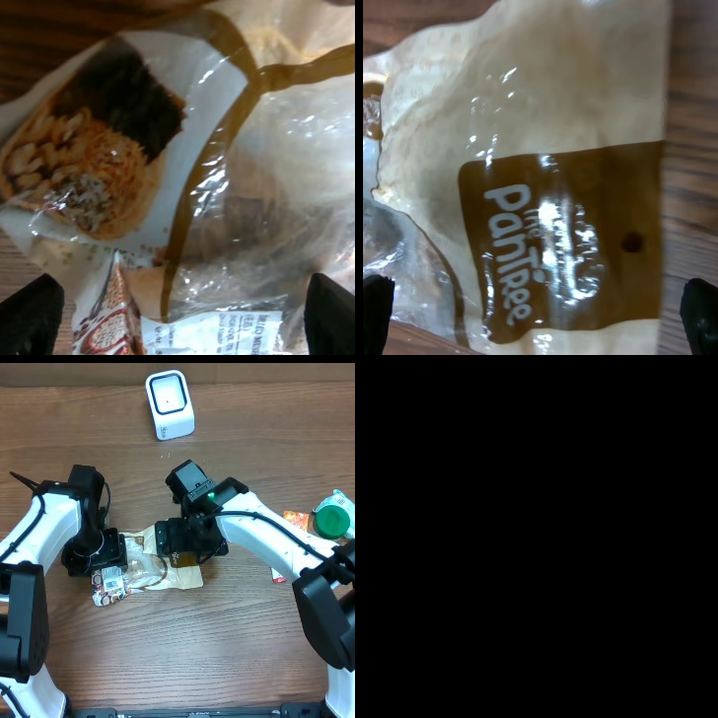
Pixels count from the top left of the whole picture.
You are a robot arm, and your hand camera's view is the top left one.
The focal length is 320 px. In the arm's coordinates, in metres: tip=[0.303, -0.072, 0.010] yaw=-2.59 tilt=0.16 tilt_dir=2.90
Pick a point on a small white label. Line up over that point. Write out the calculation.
Small white label: at (213, 330)
Going straight down, the gripper lands at: (176, 291)
Offset right in the picture ~ 0.009 m
Offset up in the picture ~ -0.002 m
Picture right, in the arm's axes = (cos(yaw), sin(yaw)) = (cos(-2.59), sin(-2.59)) = (-0.852, -0.524)
Picture up, in the arm's axes = (-sin(yaw), cos(yaw)) = (0.524, -0.852)
Move = offset right * picture right + offset up * picture up = 0.009 * (-0.852, -0.524) + (-0.002) * (0.524, -0.852) = (-0.009, -0.003) m
Goal = tip + move = (0.303, -0.072) + (-0.009, -0.003) = (0.294, -0.075) m
Length of the move = sqrt((-0.009)**2 + (-0.003)**2) = 0.009 m
Lined up before the move (within 0.02 m)? 0.009 < 0.02, so yes
